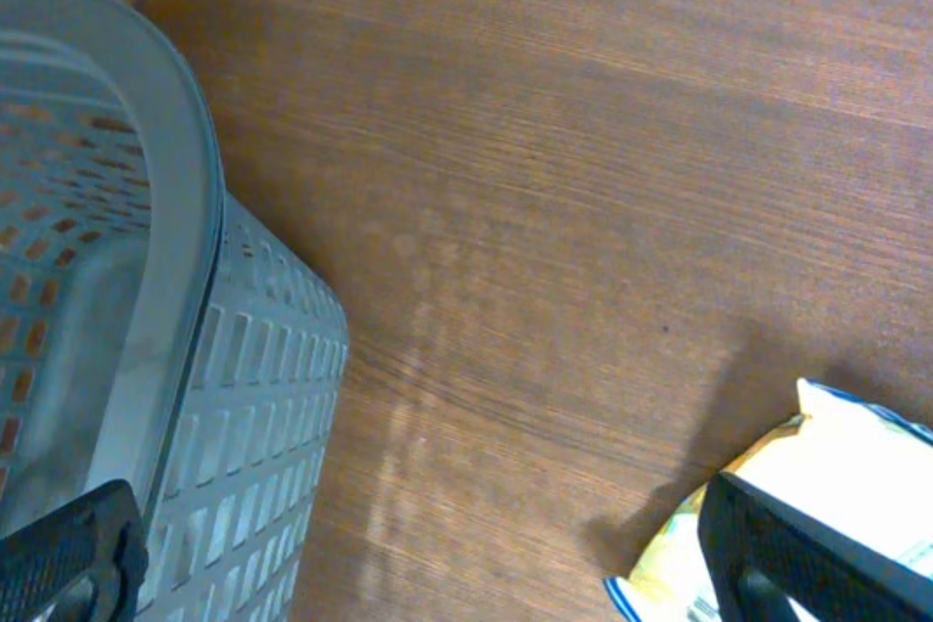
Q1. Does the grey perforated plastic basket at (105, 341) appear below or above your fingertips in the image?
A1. above

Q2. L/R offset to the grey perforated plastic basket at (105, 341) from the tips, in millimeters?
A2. left 246 millimeters

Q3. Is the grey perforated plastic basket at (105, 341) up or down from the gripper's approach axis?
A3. down

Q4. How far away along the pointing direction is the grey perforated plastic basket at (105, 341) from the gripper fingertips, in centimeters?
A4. 30.7 centimeters

